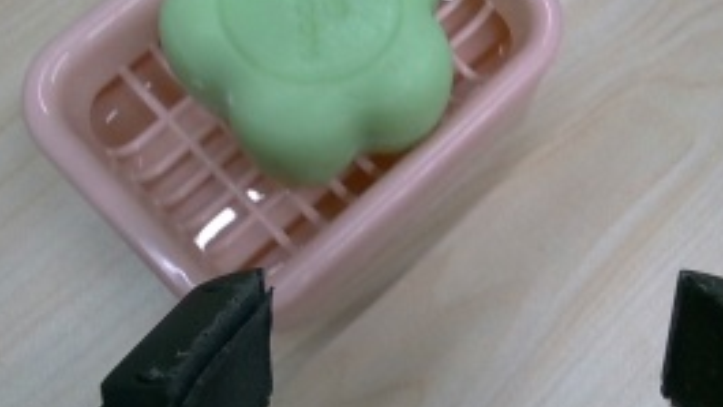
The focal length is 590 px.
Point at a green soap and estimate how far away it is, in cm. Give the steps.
Position in the image: (304, 36)
Edges: (170, 62), (451, 62)
Span in the image = 451 - 170 = 281 px
Real span ≈ 6.1 cm
Distance = focal length * real span / span in the image = 590 * 6.1 / 281 = 12.8 cm
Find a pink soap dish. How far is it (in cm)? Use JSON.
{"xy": [143, 148], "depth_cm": 15.3}
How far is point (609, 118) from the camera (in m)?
0.185
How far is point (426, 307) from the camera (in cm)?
17.0
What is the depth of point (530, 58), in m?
0.150
